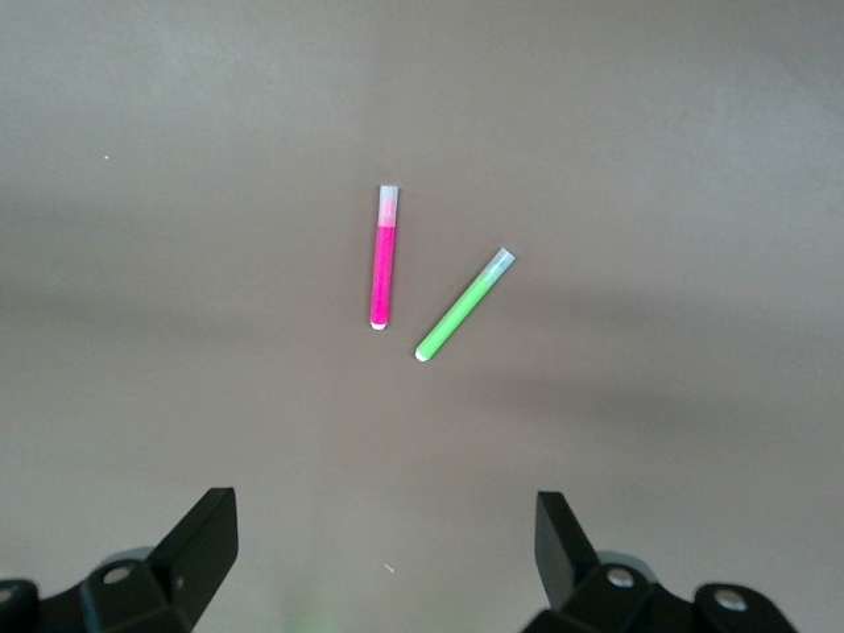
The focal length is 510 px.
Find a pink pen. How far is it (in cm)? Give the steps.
Position in the image: (385, 238)
Opposite edges: (378, 329), (388, 187)
Apparent size = sqrt((388 - 378)**2 + (329 - 187)**2) = 142 px
True size ~ 13.0 cm
Depth = focal length * true size / apparent size = 510 * 13.0 / 142 = 46.7 cm
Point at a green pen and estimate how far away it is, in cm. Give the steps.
Position in the image: (503, 260)
Opposite edges: (418, 359), (510, 252)
Apparent size = sqrt((510 - 418)**2 + (359 - 252)**2) = 141 px
True size ~ 13.2 cm
Depth = focal length * true size / apparent size = 510 * 13.2 / 141 = 47.7 cm
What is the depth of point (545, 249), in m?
0.472
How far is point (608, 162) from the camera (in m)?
0.449
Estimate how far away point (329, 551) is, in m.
0.568
